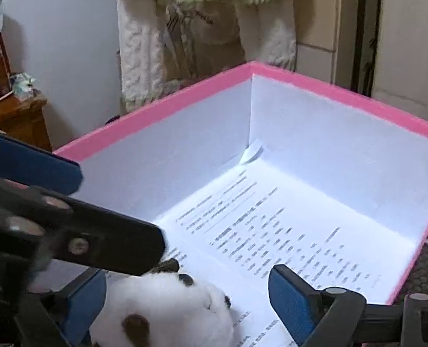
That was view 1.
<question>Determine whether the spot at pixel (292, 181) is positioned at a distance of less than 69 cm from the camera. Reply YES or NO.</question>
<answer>YES</answer>
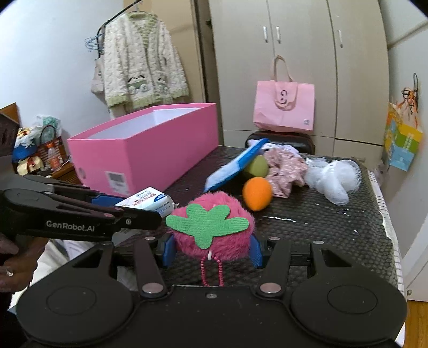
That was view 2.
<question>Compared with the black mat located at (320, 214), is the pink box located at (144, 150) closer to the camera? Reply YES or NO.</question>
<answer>NO</answer>
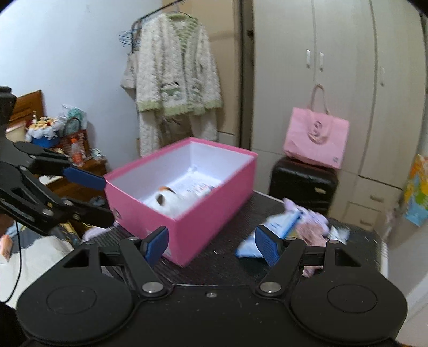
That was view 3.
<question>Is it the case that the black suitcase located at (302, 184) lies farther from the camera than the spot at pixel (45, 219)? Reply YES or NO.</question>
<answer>YES</answer>
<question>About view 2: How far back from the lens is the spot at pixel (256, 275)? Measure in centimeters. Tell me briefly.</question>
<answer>17.4 cm, roughly.</answer>
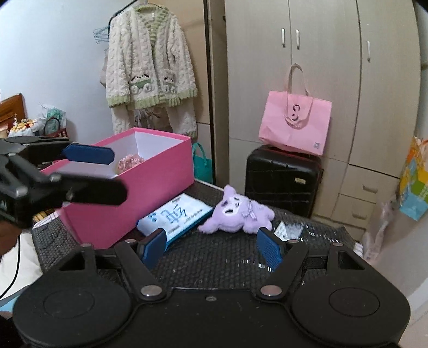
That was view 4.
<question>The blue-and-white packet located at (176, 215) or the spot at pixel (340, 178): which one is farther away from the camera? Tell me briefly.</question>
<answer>The spot at pixel (340, 178).</answer>
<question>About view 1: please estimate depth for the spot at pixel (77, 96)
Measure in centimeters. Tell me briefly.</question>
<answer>The depth is 145.2 cm.</answer>
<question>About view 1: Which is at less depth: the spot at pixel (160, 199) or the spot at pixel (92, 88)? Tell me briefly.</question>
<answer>The spot at pixel (160, 199).</answer>
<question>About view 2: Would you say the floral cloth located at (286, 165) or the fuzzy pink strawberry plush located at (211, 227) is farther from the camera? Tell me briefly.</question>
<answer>The floral cloth is farther.</answer>
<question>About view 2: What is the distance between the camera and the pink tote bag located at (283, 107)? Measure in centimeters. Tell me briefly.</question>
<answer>Depth: 90.9 cm.</answer>
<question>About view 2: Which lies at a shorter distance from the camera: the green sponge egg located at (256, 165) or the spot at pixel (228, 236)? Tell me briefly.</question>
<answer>The spot at pixel (228, 236) is in front.</answer>
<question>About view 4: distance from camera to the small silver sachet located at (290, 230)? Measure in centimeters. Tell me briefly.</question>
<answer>The depth is 31.3 cm.</answer>
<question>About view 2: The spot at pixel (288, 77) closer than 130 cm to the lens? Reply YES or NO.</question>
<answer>YES</answer>
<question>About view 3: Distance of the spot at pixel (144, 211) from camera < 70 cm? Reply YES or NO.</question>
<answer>YES</answer>
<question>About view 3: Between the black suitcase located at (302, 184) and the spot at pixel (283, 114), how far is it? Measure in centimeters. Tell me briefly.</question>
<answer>They're about 41.5 cm apart.</answer>
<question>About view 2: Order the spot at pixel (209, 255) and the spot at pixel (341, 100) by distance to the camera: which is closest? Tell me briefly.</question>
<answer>Going with the spot at pixel (209, 255).</answer>
